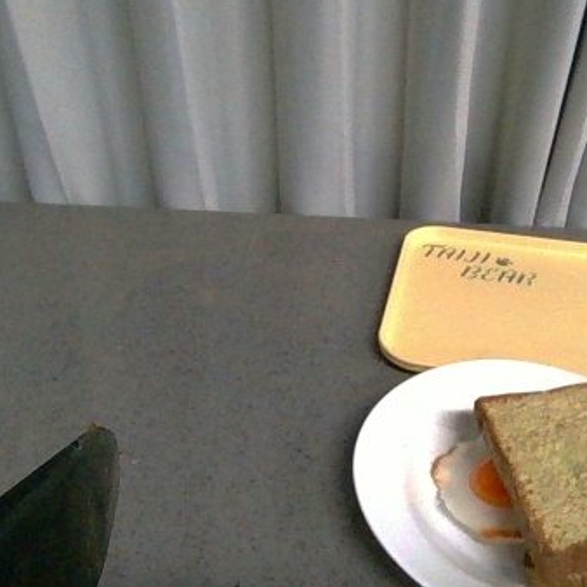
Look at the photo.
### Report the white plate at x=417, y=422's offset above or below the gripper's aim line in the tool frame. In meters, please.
0.210 meters down

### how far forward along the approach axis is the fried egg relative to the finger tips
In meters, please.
0.203 meters

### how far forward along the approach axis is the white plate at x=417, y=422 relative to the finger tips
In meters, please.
0.262 meters

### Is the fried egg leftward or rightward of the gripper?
Right

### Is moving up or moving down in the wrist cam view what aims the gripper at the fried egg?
Down

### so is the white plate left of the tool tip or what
No

